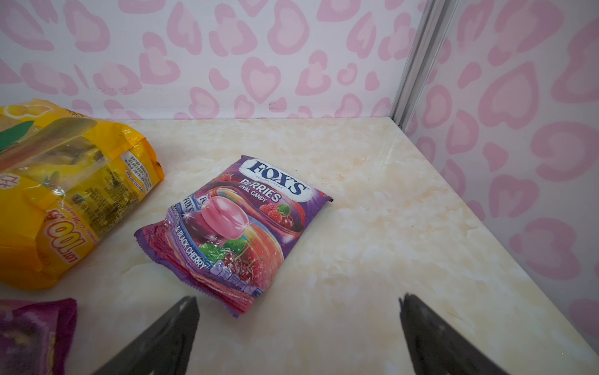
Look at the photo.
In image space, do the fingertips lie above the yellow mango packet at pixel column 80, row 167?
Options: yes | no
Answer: no
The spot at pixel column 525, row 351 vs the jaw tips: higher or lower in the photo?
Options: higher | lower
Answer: lower
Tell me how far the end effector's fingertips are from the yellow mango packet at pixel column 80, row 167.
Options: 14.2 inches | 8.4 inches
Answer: 8.4 inches
